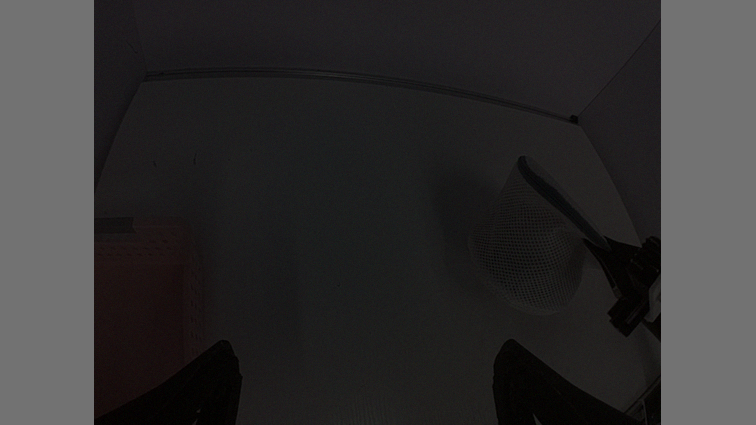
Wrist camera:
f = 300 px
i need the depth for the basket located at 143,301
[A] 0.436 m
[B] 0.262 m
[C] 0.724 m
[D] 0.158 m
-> B
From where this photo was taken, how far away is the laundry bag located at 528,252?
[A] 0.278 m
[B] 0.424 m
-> A
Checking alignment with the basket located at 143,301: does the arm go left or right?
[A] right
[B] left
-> B
